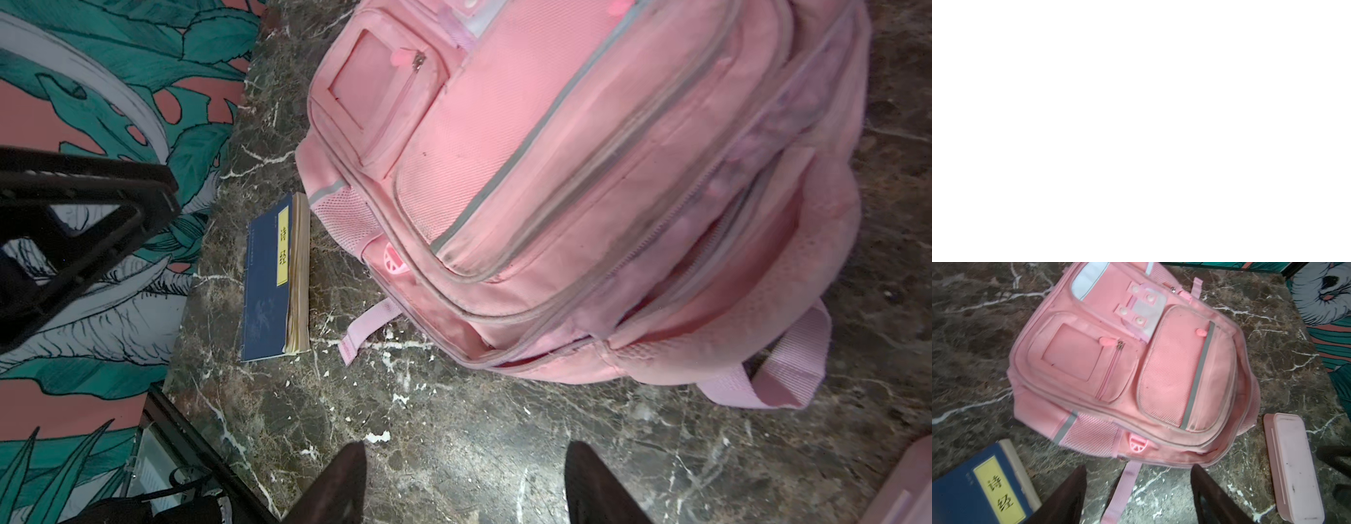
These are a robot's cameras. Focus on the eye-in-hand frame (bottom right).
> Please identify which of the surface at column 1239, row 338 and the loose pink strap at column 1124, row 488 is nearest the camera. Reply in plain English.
I'd say the loose pink strap at column 1124, row 488.
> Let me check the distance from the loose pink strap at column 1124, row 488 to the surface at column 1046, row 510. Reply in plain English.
I get 0.215m.
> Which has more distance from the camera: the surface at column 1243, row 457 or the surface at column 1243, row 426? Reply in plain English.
It's the surface at column 1243, row 457.
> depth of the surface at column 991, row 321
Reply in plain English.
Maybe 0.270m.
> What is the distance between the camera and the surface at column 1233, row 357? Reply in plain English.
Approximately 0.292m.
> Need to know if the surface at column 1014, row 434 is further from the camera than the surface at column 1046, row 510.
yep
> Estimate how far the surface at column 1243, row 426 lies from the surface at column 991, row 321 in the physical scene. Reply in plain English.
Roughly 0.503m.
